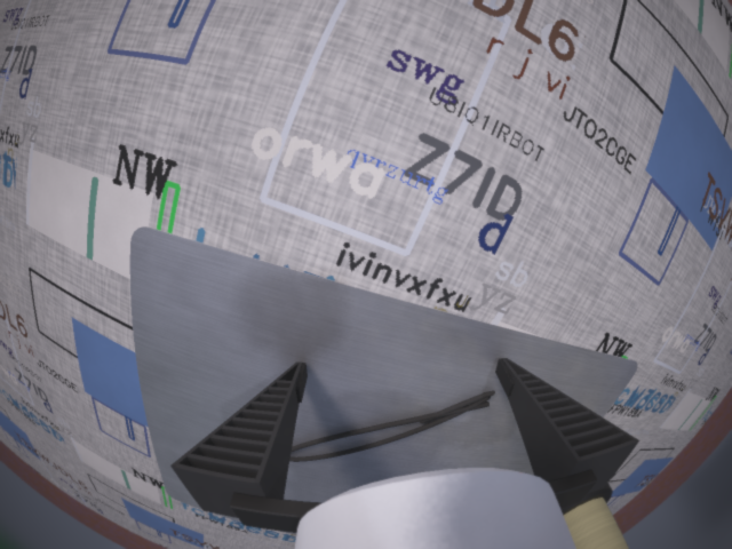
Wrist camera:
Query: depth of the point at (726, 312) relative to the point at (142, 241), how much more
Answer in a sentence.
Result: The point at (726, 312) sits deeper in the scene than the point at (142, 241), by 2.8 cm.
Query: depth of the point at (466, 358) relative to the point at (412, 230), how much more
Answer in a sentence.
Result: The point at (466, 358) sits deeper in the scene than the point at (412, 230), by 2.4 cm.
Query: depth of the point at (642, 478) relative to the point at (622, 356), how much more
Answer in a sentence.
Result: The point at (642, 478) sits deeper in the scene than the point at (622, 356), by 9.1 cm.
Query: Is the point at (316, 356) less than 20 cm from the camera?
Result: yep
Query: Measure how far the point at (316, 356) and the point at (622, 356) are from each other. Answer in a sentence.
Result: The distance from the point at (316, 356) to the point at (622, 356) is 19.3 cm.
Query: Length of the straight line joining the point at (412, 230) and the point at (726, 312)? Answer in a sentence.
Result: The real-world distance between the point at (412, 230) and the point at (726, 312) is approximately 30.9 cm.
